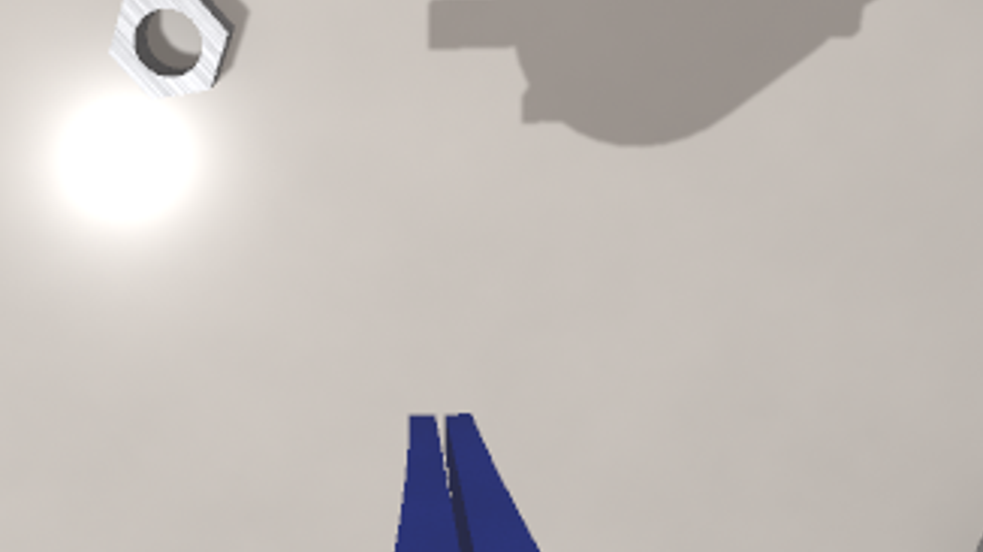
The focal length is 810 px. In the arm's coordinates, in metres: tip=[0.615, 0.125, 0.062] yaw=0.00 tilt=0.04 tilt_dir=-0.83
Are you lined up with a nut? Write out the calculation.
Nut: pixel (143, 55)
Spot straight below the gripper: (398, 212)
Error right in the picture ≈ -0.080 m
Error up in the picture ≈ 0.059 m
Picture right, in the arm's axes = (cos(yaw), sin(yaw)) = (cos(0.00), sin(0.00)) = (1.000, 0.000)
Picture up, in the arm's axes = (-sin(yaw), cos(yaw)) = (0.000, 1.000)
Move = error right × picture right + error up × picture up = -0.080 × (1.000, 0.000) + 0.059 × (0.000, 1.000) = (-0.080, 0.059) m
New position = tip + move = (0.615, 0.125) + (-0.080, 0.059) = (0.535, 0.184) m
Distance to move = √((-0.080)² + 0.059²) = 0.099 m
Lined up (within 0.02 m)? 0.099 ≥ 0.02, so no
